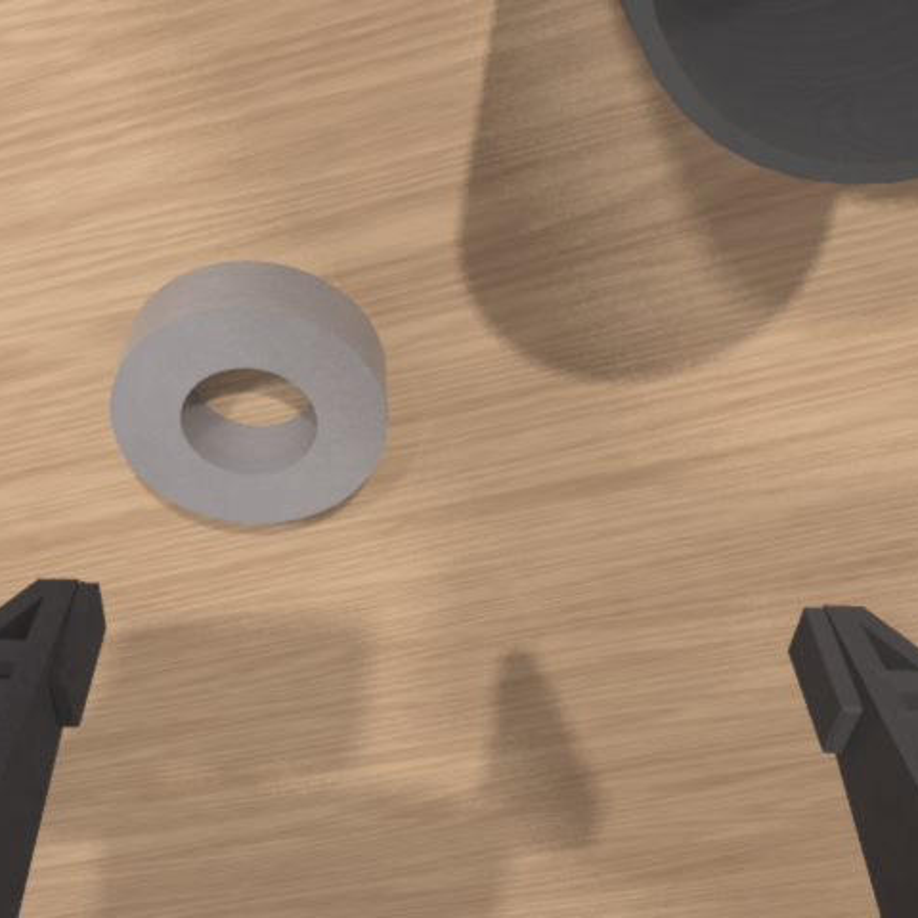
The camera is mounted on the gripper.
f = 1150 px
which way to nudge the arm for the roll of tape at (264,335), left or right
Left.
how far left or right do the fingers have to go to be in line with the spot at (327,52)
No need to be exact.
Left: 0.02 m.
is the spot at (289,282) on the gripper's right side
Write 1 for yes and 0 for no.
0
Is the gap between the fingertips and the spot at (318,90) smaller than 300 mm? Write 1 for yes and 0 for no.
1
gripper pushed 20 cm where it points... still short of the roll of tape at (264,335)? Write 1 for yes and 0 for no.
0
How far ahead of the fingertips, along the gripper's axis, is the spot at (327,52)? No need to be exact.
Approx. 0.13 m.
